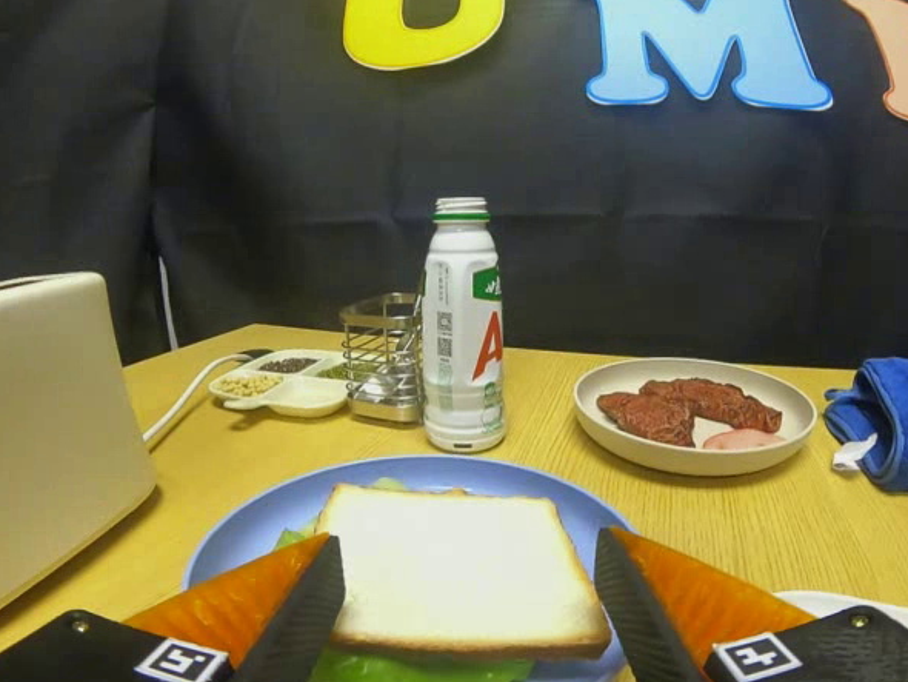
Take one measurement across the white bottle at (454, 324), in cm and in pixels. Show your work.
True size ≈ 5.6 cm
Edge pixels: (421, 325), (502, 323)
Apparent size = sqrt((502 - 421)^2 + (325 - 323)^2) = 81 px
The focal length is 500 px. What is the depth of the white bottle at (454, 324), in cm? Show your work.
Distance = focal length * true size / apparent size = 500 * 5.6 / 81 = 34.6 cm
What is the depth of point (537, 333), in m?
0.717
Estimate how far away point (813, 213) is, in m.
0.552
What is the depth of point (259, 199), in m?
0.809
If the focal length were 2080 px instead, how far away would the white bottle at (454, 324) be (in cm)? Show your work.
Distance = focal length * true size / apparent size = 2080 * 5.6 / 81 = 143.8 cm
